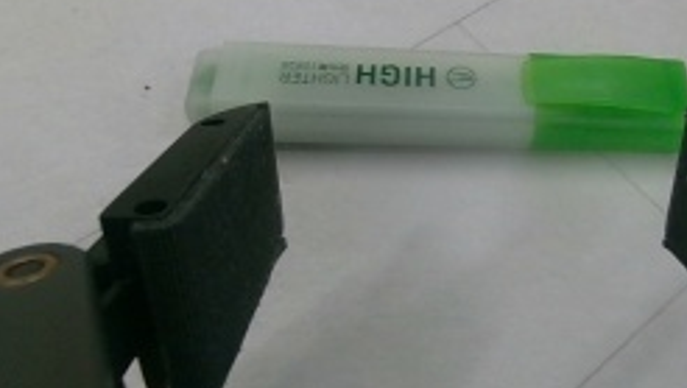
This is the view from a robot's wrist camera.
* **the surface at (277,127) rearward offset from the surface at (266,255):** 41 mm
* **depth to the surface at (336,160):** 151 mm
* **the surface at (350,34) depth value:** 171 mm
